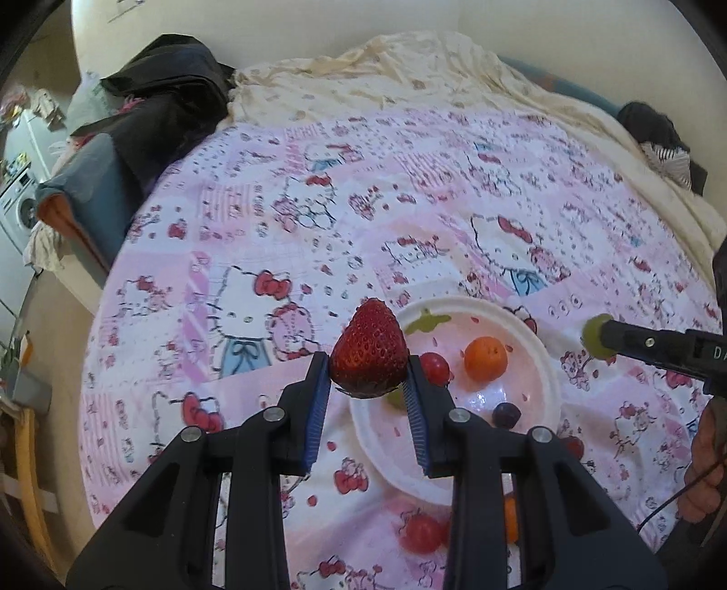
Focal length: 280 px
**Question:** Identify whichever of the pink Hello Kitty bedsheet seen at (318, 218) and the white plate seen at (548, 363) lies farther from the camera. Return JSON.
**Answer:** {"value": "pink Hello Kitty bedsheet"}

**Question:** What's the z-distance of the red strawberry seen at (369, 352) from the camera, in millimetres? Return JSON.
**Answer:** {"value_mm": 106}

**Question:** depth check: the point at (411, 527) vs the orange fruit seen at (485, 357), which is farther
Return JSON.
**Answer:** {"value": "orange fruit seen at (485, 357)"}

